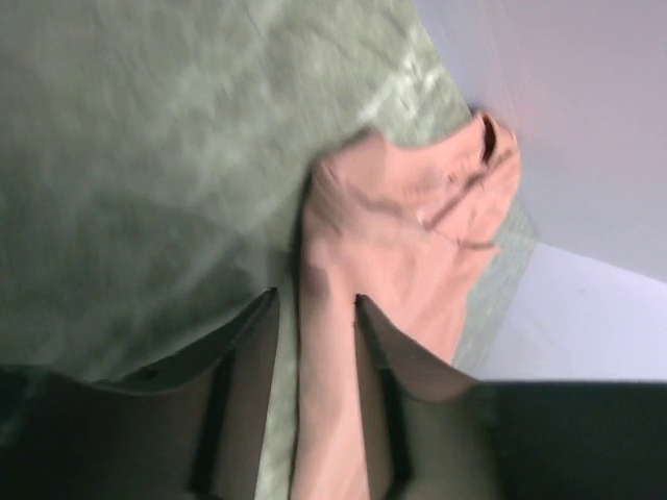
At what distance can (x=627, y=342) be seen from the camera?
27.73 inches

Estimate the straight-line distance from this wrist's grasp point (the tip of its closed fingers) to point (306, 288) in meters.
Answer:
0.012

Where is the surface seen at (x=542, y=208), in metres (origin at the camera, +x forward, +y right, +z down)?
(0.484, 0.251, -0.052)

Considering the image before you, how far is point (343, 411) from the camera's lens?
191 mm

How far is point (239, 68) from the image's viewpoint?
4.29 inches

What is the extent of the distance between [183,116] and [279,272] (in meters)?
0.071

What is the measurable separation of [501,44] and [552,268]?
0.700 meters

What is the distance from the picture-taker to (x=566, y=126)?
9.40 inches

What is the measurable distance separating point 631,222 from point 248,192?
0.430 metres

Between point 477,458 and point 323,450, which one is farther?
point 323,450

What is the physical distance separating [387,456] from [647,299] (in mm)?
829

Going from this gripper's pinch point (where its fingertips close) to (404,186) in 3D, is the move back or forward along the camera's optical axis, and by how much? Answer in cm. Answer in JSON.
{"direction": "forward", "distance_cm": 5.3}

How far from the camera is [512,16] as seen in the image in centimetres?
15.8

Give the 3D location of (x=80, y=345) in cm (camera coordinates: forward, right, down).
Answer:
(10.2, -6.3, 2.3)

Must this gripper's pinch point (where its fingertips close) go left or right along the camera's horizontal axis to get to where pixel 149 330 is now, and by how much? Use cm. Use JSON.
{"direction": "left", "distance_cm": 4.7}

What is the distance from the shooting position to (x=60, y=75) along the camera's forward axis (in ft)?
0.256

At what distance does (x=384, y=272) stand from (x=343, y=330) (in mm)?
35

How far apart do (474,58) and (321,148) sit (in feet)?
0.335

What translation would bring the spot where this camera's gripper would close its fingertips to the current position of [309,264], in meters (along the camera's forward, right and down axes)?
(0.005, -0.003, -0.013)

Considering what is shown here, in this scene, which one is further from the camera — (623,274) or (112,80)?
(623,274)

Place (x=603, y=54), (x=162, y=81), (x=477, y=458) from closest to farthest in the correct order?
(x=477, y=458) → (x=162, y=81) → (x=603, y=54)

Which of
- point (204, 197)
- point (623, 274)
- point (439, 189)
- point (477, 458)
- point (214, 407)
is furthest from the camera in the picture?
point (623, 274)

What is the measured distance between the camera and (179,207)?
11.0cm

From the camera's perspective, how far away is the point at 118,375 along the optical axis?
0.373 ft

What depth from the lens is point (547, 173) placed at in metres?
0.340

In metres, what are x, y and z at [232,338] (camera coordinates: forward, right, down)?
(0.098, -0.024, 0.021)

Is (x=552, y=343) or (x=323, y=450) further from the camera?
(x=552, y=343)
